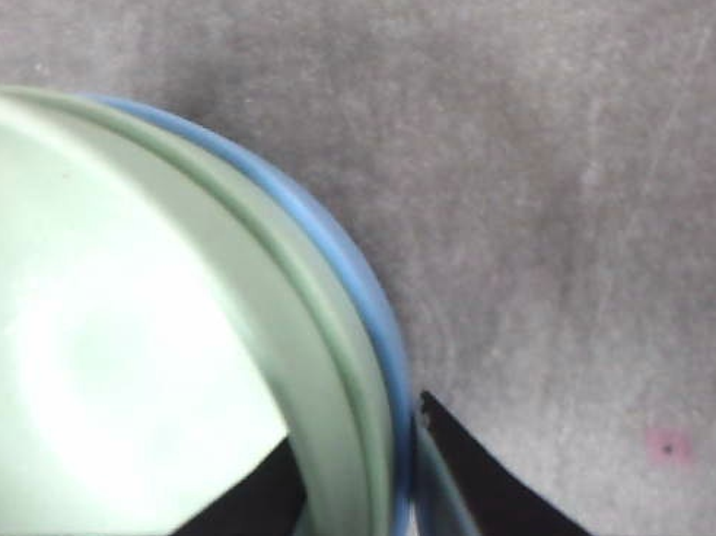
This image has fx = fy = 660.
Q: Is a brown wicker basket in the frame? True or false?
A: False.
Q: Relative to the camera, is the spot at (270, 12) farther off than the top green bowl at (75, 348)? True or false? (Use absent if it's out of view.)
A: True.
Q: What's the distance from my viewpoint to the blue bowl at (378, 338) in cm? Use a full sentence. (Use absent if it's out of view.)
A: In this image, the depth of the blue bowl at (378, 338) is roughly 12.2 centimeters.
